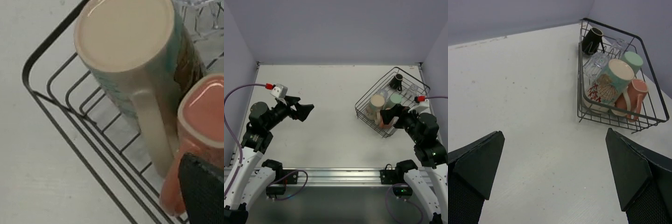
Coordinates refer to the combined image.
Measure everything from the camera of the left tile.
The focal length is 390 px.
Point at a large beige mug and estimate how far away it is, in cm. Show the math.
Position in the image: (128, 37)
Edge pixels: (110, 98), (190, 44)
Apparent size = √((190 − 110)² + (98 − 44)²) = 97 px
Actual size ≈ 7.0 cm
Depth = focal length × actual size / apparent size = 390 × 7.0 / 97 = 28.1 cm
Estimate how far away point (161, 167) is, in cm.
30.6
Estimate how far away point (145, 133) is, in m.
0.30
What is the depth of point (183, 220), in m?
0.36
